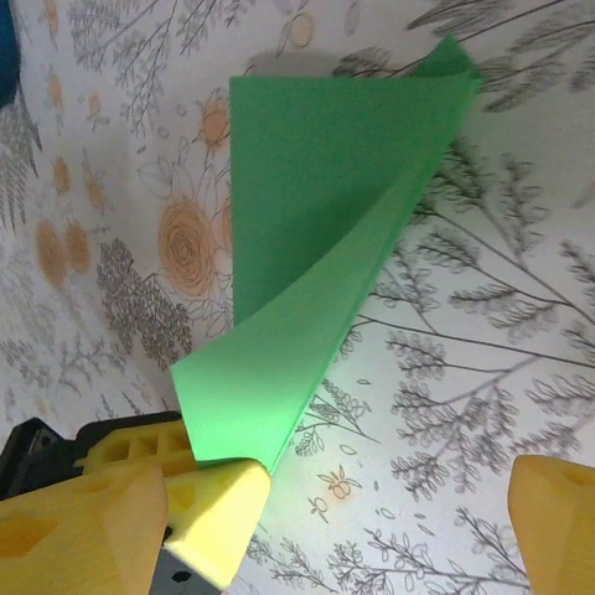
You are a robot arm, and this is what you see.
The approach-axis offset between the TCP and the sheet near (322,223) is 7 cm.
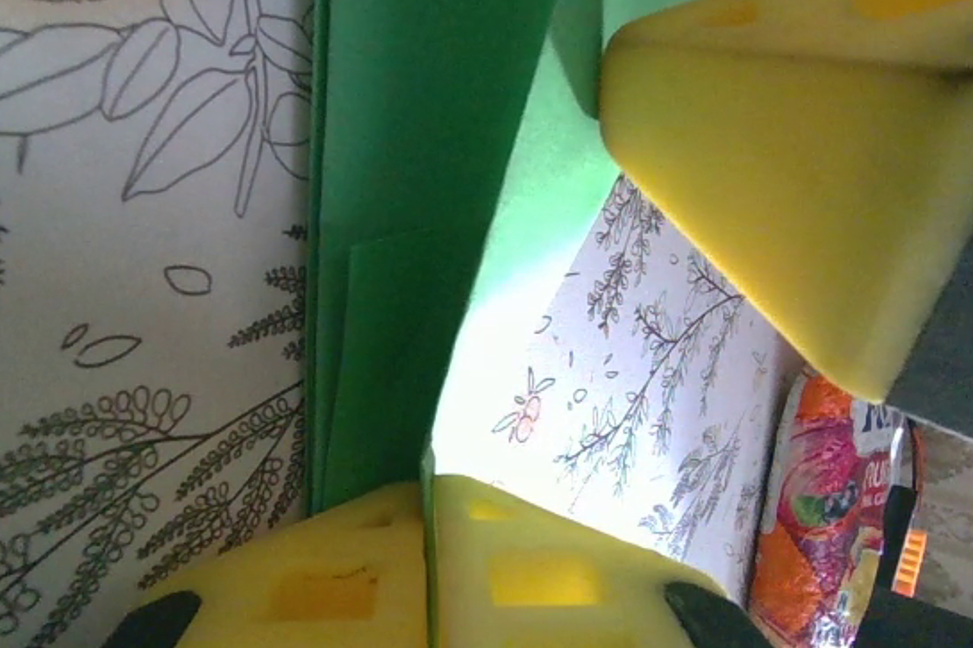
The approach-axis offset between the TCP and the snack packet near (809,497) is 12 cm.
